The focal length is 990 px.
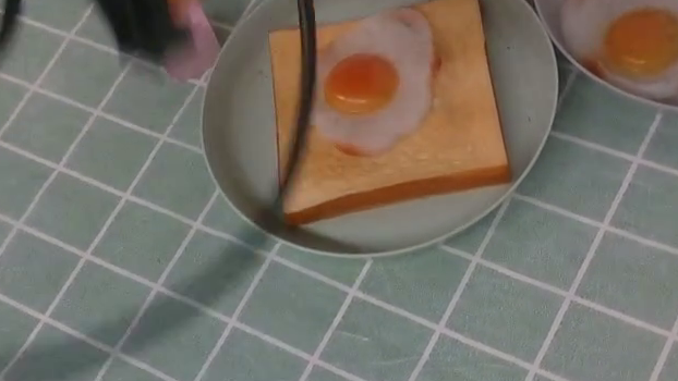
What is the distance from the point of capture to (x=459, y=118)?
48.8cm

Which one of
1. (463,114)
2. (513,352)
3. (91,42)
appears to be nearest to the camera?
(513,352)

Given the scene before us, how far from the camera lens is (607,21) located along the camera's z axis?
0.52m

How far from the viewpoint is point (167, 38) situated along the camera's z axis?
373 millimetres

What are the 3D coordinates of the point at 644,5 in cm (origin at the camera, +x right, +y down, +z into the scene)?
(15.6, -9.4, 51.9)

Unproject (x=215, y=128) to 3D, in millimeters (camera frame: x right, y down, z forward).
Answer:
(-66, -33, 534)

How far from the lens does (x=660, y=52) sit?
50.2 cm

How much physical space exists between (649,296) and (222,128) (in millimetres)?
236

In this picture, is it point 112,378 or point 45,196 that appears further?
point 45,196

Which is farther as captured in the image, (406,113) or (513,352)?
(406,113)

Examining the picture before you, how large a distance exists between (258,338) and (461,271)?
0.342 feet

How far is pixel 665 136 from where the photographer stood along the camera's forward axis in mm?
491

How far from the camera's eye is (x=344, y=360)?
1.528 feet

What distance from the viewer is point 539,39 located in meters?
0.51

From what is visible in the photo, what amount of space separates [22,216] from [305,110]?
6.80 inches

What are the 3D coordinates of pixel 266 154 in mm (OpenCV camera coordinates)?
(-39, -19, 531)

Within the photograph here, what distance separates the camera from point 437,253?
48.5 cm

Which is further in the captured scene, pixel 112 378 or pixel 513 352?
pixel 112 378

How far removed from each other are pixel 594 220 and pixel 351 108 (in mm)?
132

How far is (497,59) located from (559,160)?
0.219 feet

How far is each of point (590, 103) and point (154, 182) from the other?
0.768ft

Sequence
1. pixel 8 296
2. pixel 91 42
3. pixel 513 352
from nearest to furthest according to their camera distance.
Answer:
pixel 513 352 < pixel 8 296 < pixel 91 42

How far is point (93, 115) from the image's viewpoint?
0.57m
